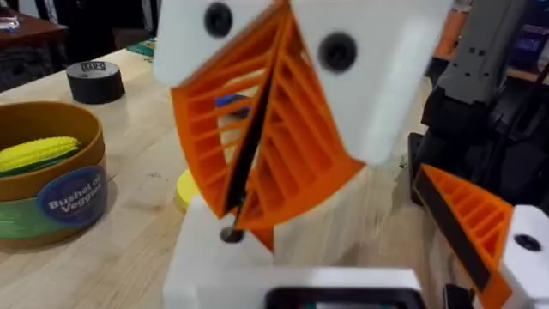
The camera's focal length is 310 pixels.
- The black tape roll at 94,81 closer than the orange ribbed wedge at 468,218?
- nope
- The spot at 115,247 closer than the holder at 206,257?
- nope
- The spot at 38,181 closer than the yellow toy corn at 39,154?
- yep
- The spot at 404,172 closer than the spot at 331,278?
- nope
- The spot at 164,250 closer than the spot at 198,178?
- nope
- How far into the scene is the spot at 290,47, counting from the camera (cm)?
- roughly 11.1 centimeters
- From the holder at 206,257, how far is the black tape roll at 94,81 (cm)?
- roughly 52.4 centimeters
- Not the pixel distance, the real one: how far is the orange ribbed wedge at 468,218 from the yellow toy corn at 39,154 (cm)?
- roughly 37.9 centimeters
